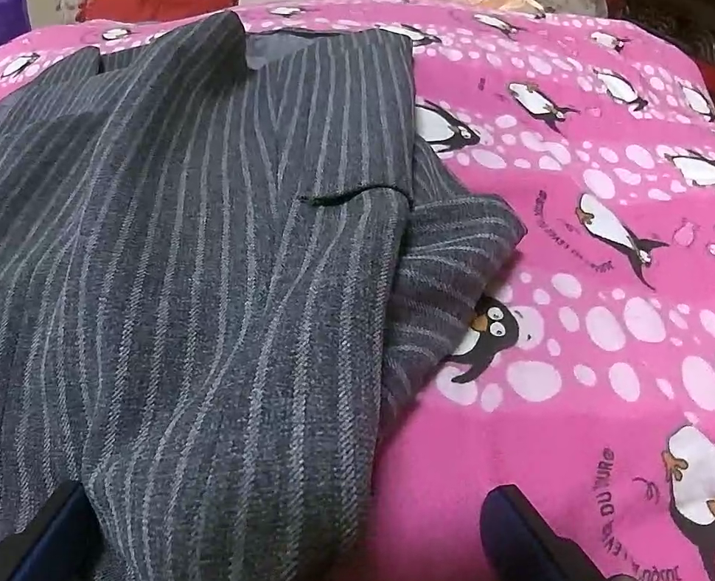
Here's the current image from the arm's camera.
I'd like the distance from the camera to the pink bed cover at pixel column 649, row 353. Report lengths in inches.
roughly 5 in
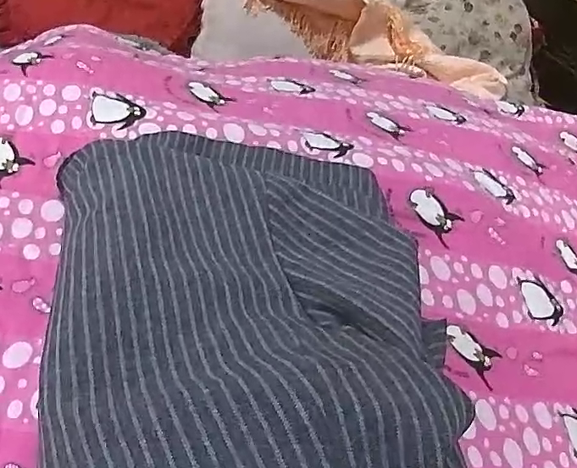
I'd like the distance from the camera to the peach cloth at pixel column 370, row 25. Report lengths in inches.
roughly 33 in
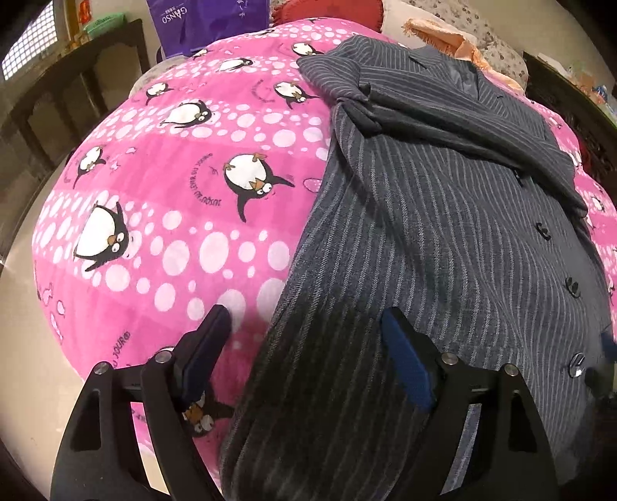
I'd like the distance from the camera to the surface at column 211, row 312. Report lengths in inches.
roughly 4 in
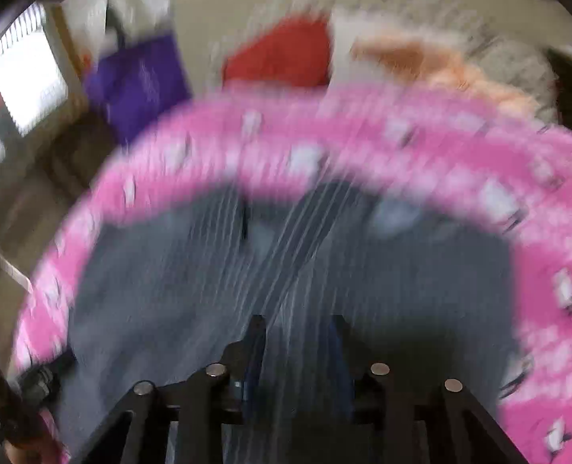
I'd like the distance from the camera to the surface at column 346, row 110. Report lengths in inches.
roughly 12 in
